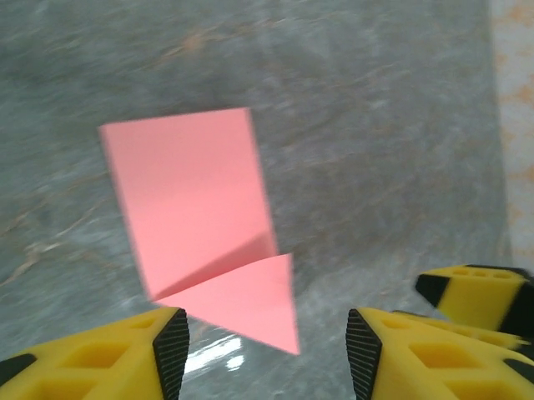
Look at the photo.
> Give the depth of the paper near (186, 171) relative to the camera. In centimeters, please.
20.6 centimeters
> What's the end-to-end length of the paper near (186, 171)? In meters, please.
0.146 meters
